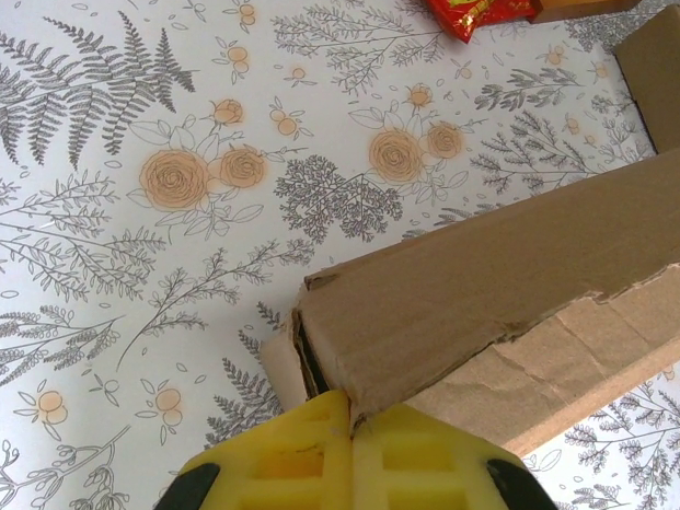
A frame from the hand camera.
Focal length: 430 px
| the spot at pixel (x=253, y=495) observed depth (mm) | 58 |
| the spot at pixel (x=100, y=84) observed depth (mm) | 265 |
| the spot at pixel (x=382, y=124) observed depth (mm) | 304 |
